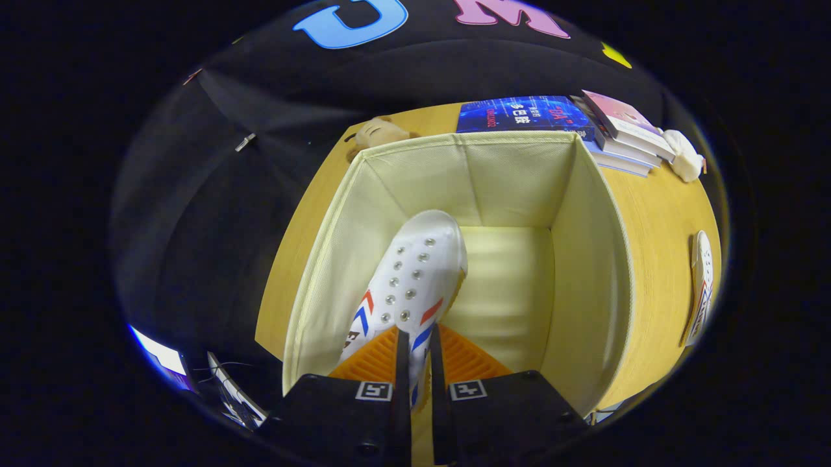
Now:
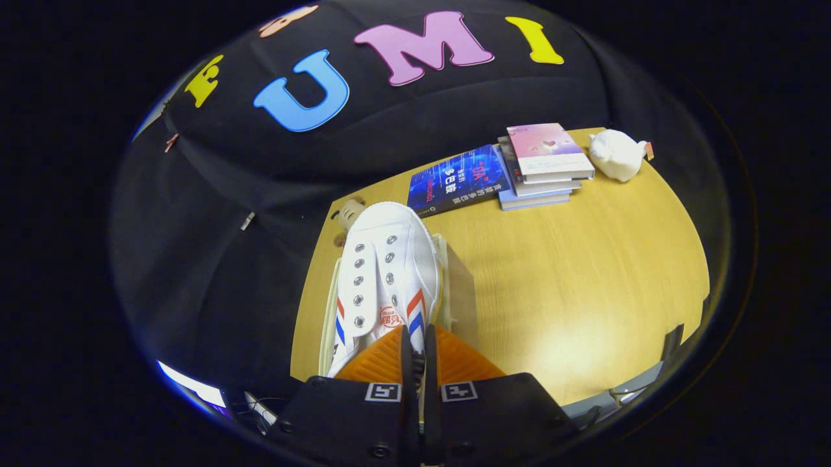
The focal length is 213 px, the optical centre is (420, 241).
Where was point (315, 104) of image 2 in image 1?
[362, 25]
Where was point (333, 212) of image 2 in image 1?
[348, 135]
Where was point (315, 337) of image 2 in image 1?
[291, 287]
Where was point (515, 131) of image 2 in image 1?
[592, 95]
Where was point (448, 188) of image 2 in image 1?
[518, 119]
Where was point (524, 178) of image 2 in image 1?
[614, 134]
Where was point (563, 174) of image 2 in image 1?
[651, 146]
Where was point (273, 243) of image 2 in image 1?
[268, 172]
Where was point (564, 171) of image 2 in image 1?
[653, 144]
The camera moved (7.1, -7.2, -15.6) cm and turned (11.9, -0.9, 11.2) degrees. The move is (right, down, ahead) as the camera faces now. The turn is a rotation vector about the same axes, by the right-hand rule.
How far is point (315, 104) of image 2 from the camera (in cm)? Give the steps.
In image 1: (362, 25)
Lens distortion: too large to triangulate
Estimated depth ≈ 50.9 cm
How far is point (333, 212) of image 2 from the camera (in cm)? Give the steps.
In image 1: (348, 135)
Lens distortion: too large to triangulate
Estimated depth ≈ 84.5 cm
